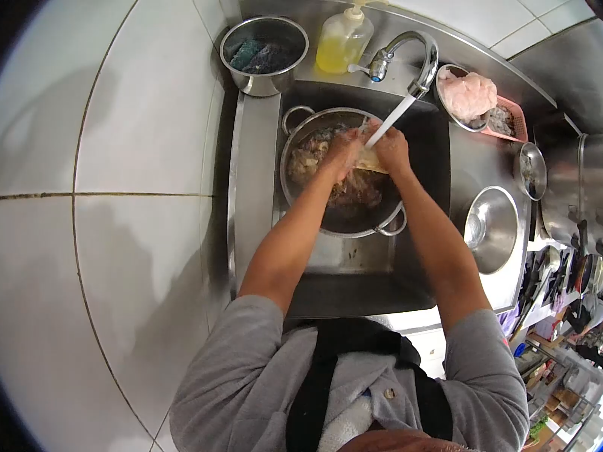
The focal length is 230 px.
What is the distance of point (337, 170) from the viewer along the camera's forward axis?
42.2 cm

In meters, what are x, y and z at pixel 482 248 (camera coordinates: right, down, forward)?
(0.446, 0.055, 0.445)

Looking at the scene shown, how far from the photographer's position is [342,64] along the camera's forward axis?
40.1 cm

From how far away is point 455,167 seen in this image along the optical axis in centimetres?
46.5

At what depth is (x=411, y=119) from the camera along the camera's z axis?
62.3 centimetres

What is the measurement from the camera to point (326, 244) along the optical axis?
0.780 m

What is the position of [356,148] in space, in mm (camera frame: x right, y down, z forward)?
(104, -152, 423)

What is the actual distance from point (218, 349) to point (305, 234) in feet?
0.758

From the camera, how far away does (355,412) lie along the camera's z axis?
14.6 centimetres

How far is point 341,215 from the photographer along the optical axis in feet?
2.240

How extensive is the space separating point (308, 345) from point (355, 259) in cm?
54.1

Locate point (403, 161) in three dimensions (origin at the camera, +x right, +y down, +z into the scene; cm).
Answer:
(19.0, -12.2, 39.1)

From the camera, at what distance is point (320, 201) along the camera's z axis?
40.5 cm

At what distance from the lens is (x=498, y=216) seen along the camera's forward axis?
445 mm
